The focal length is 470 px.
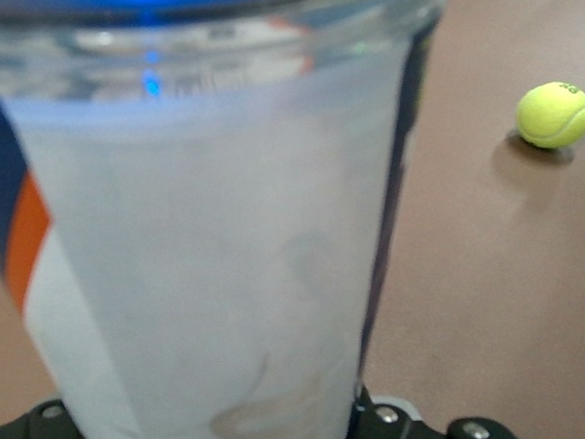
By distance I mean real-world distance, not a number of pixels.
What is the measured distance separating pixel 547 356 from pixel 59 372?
328 mm

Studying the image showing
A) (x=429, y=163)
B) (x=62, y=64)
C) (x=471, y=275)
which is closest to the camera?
(x=62, y=64)

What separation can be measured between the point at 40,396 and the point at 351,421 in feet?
0.750

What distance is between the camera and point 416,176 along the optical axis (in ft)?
1.497

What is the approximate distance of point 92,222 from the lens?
0.061 m

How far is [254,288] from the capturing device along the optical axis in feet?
0.235

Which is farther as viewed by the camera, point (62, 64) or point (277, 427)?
point (277, 427)

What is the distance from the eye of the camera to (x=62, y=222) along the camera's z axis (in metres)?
0.061

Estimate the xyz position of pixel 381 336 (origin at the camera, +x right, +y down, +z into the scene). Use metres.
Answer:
(0.061, 0.080, 0.323)

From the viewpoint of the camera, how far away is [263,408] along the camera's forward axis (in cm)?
8.4

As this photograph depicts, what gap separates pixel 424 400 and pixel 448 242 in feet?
0.478

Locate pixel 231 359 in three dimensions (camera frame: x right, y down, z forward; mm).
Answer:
(-10, 23, 76)

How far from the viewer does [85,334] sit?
72 mm

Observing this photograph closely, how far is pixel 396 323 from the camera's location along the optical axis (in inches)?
13.06

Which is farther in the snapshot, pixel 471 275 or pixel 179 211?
pixel 471 275

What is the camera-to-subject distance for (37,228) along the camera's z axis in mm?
62

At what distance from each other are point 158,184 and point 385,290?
0.311 meters

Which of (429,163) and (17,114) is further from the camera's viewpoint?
(429,163)

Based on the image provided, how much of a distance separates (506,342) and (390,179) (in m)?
0.181

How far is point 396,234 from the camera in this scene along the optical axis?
396 mm

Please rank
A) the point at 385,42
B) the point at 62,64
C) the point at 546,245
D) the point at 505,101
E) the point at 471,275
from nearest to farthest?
the point at 62,64
the point at 385,42
the point at 471,275
the point at 546,245
the point at 505,101

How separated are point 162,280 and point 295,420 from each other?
43 millimetres

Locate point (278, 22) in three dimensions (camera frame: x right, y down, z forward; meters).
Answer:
(-0.002, -0.026, 0.060)
